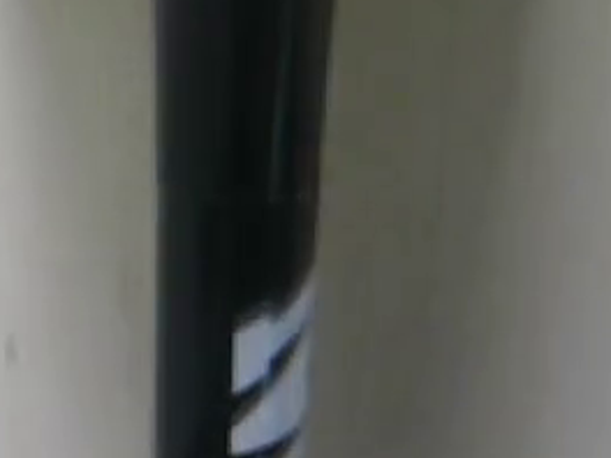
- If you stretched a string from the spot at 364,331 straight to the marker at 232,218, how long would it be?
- It comes to 5.1 cm.
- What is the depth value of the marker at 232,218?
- 8.9 cm.
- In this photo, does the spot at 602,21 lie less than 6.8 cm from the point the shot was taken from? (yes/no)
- No.
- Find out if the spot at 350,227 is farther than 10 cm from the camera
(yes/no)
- Yes.
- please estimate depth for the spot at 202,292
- The depth is 9.1 cm.
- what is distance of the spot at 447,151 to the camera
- Estimated at 12.9 cm.
